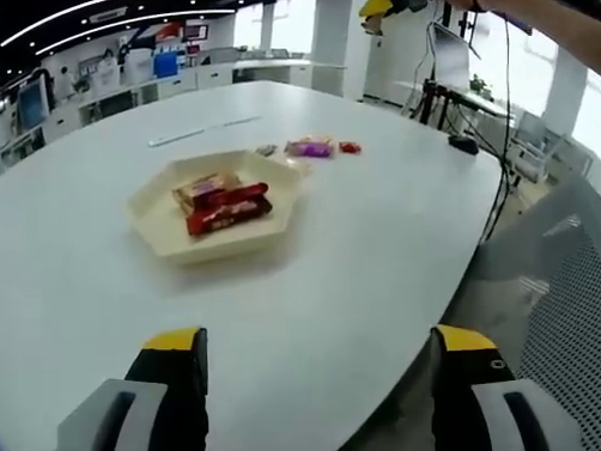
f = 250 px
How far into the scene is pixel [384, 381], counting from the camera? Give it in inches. About 5.8 in.
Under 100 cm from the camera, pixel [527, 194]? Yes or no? No
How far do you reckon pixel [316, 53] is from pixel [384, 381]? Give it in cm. 463.8 cm
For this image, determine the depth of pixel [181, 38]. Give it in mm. About 3748 mm from the camera.
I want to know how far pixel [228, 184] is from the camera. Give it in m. About 0.281 m from the camera.
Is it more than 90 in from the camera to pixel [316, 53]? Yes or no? Yes
